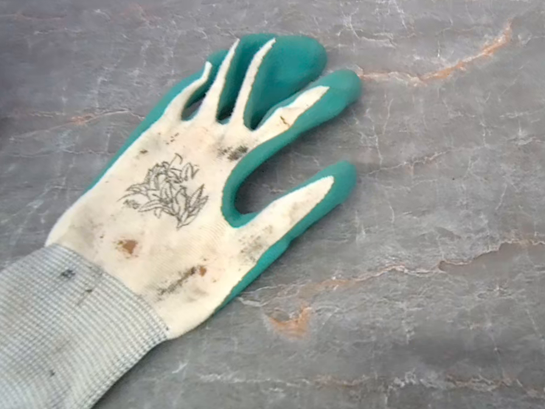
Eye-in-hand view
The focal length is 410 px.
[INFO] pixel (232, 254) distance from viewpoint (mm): 184
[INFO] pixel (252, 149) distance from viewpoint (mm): 204
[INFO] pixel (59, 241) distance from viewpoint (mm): 217
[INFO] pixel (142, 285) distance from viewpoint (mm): 191
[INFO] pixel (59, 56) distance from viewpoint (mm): 329
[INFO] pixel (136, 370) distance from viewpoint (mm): 183
